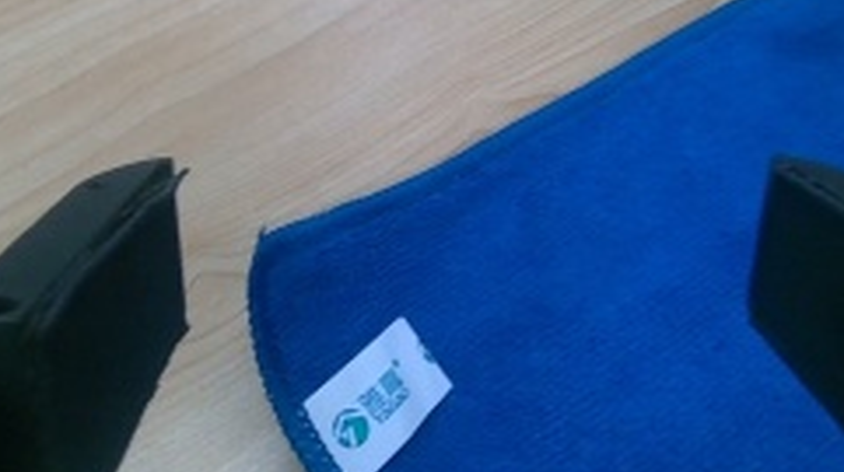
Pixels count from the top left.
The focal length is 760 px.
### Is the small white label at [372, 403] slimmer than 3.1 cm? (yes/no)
Yes.

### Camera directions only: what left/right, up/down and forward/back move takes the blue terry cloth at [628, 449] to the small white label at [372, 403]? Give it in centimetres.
5.7 left; 1.3 up; 0.7 back

